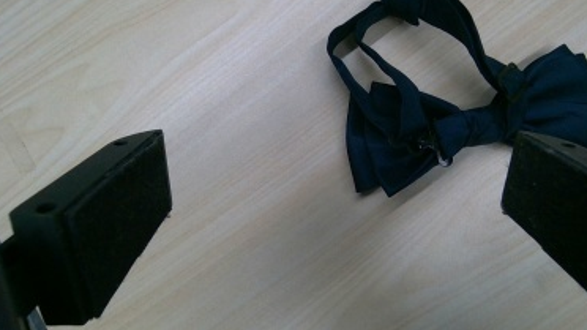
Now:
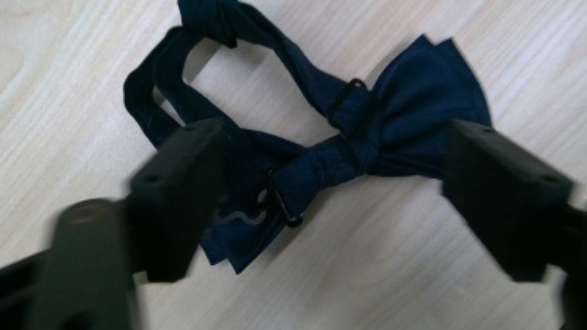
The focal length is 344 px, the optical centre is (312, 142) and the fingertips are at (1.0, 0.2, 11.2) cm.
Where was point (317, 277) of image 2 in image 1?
[440, 224]
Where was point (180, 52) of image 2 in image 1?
[368, 24]
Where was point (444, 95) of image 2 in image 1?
[576, 91]
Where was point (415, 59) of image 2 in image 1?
[556, 60]
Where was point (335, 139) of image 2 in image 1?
[489, 107]
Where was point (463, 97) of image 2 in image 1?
out of view
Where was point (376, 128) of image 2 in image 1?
[524, 104]
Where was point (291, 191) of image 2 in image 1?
[447, 137]
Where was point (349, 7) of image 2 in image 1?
[501, 17]
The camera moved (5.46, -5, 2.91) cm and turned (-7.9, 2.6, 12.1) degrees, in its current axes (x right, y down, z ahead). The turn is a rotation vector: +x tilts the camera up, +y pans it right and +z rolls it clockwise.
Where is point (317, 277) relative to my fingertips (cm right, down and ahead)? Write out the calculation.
In image 1: (440, 224)
Lens distortion: small
Without the rotation = (440, 224) rotated by (7.9, -2.6, -12.1) degrees = (429, 149)
Parallax in y = 149 - 277 = -128 px
Pixels from centre = 149 - 142 = 7 px
Depth = (focal length * move down - pixels from centre * move ahead) / parallax = (344 * (-5) - 7 * 2.91) / (-128) = (-1720 - 20.37) / (-128) = -1740.37 / (-128) = 13.6 cm
Right of the camera = (x - centre x) * depth / focal length = (317 - 312) * 13.6 / 344 = 0.2 cm
Down from the camera = (y - centre y) * depth / focal length = (277 - 142) * 13.6 / 344 = 5.3 cm
From the fingertips = (right, down, depth) - fingertips = (0.2, 5.3, 13.6) - (1.0, 0.2, 11.2) = (-0.8, 5.1, 2.4) cm
Is that point where the fingertips would close? no
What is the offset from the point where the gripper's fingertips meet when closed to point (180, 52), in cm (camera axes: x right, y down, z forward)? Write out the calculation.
In image 1: (368, 24)
Lens distortion: small
Without the rotation = (368, 24) rotated by (7.9, -2.6, -12.1) degrees = (323, -39)
Parallax in x = 323 - 180 = 143 px
Pixels from centre = 323 - 312 = 11 px
Depth = (focal length * move right - pixels from centre * move ahead) / parallax = (344 * 5.46 - 11 * 2.91) / 143 = (1878.24 - 32.01) / 143 = 1846.23 / 143 = 12.9 cm
Right of the camera = (x - centre x) * depth / focal length = (180 - 312) * 12.9 / 344 = -5.0 cm
Down from the camera = (y - centre y) * depth / focal length = (52 - 142) * 12.9 / 344 = -3.4 cm
From the fingertips = (right, down, depth) - fingertips = (-5.0, -3.4, 12.9) - (1.0, 0.2, 11.2) = (-6.0, -3.6, 1.7) cm
Is that point where the fingertips would close? no
